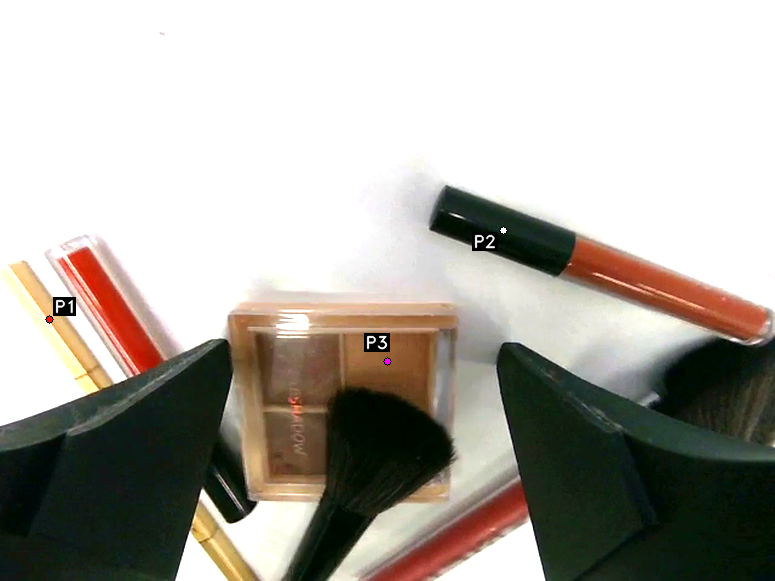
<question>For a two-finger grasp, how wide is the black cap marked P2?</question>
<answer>approx. 13 millimeters</answer>
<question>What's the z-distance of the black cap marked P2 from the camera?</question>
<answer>approx. 127 millimeters</answer>
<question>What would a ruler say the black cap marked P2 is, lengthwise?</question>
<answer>approx. 39 millimeters</answer>
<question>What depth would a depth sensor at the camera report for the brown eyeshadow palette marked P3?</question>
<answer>approx. 143 millimeters</answer>
